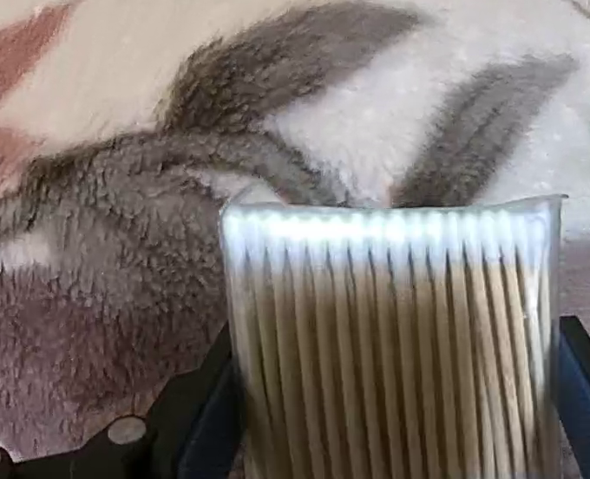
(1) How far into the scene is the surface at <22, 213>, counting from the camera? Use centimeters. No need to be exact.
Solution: 15 cm
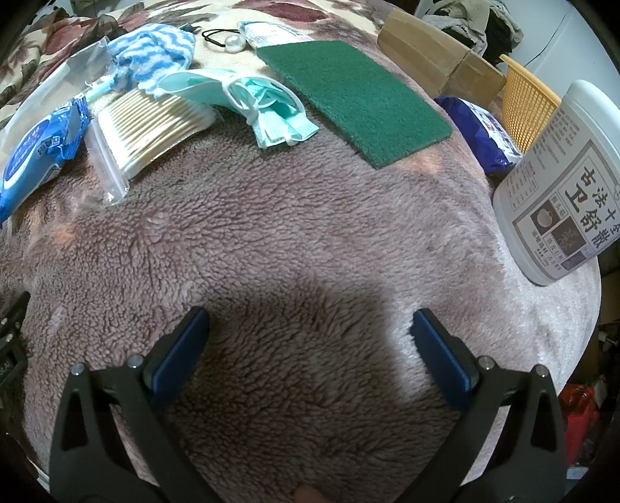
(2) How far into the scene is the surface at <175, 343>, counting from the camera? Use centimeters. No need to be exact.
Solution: 7 cm
